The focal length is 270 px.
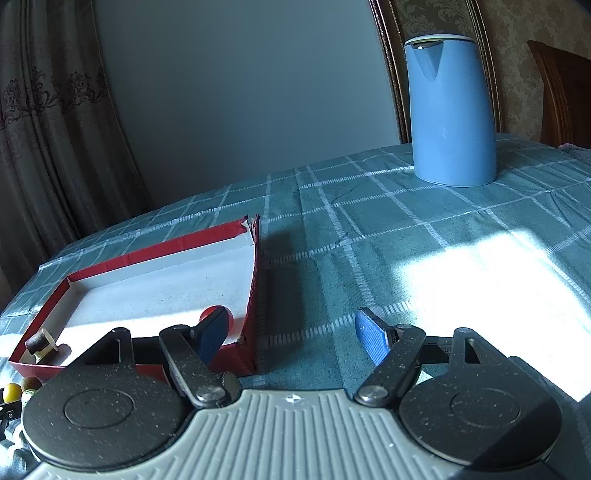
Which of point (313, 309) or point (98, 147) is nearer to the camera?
point (313, 309)

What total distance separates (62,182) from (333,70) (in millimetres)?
1149

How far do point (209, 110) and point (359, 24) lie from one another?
698 mm

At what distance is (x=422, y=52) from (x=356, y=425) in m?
0.419

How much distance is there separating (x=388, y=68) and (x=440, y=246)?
799 mm

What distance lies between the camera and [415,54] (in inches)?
11.63

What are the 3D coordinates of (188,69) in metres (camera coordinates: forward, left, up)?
(0.944, 0.439, 0.755)

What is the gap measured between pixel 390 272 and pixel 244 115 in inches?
39.46

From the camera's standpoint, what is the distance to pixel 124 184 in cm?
117.9

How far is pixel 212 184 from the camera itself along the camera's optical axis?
1.215 meters

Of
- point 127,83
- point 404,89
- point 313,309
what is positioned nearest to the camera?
point 313,309

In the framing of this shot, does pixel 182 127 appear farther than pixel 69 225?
Yes

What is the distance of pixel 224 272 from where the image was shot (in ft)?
0.976

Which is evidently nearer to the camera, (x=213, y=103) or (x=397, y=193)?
(x=397, y=193)

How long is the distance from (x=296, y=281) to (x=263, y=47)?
1005mm

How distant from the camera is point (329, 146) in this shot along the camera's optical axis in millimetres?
1024

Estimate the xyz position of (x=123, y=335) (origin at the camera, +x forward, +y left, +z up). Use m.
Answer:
(0.080, 0.058, -0.031)

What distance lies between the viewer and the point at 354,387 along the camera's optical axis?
14.6cm

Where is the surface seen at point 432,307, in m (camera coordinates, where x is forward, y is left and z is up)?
(0.183, -0.104, -0.045)

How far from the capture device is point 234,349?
160mm

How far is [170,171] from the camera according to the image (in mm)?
1214

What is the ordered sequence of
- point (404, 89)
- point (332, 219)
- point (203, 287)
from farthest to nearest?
1. point (404, 89)
2. point (332, 219)
3. point (203, 287)

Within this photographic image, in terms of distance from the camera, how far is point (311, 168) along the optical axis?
0.581m
